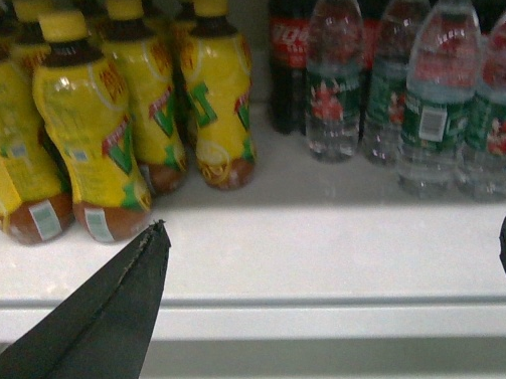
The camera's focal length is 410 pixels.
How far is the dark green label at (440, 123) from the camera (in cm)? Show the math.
True span ≈ 5.9 cm
Edge pixels: (403, 119), (465, 127)
Span in the image = √((465 − 403)² + (127 − 119)²) = 63 px
Depth = focal length × true span ÷ span in the image = 410 × 5.9 ÷ 63 = 38.4 cm
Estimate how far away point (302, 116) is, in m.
0.525
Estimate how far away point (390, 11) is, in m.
0.419
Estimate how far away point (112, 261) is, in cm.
8.3
